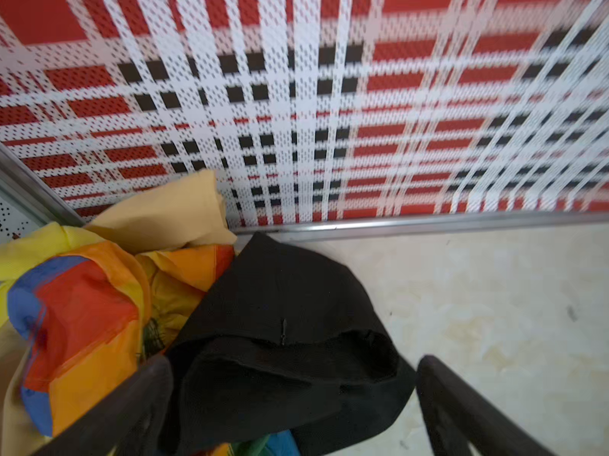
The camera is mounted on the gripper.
Of the two, the surface at column 236, row 184 and the tan cloth seen at column 166, row 213, which is closest to the camera?
Answer: the tan cloth seen at column 166, row 213
which one closer to camera, the surface at column 269, row 87 or the surface at column 250, row 307?
Answer: the surface at column 250, row 307
I need to know which of the surface at column 153, row 127 and the surface at column 248, row 338 is farther from the camera.
Answer: the surface at column 153, row 127
i need the depth for the surface at column 210, row 260
Answer: 30.8 centimetres
Camera distance of the surface at column 40, row 146?
Answer: 32.8 centimetres
